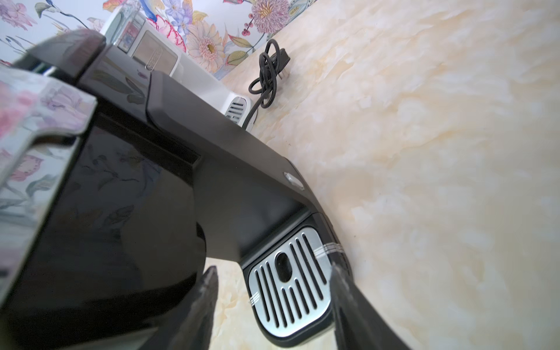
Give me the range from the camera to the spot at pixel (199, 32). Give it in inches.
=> 19.6 inches, roughly.
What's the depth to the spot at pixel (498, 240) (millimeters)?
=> Maybe 139 millimeters.
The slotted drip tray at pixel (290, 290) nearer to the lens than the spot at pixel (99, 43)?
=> no
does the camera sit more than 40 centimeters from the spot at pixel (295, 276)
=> no
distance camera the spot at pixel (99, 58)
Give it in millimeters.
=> That's 115 millimeters.
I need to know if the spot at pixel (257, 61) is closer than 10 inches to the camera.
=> no
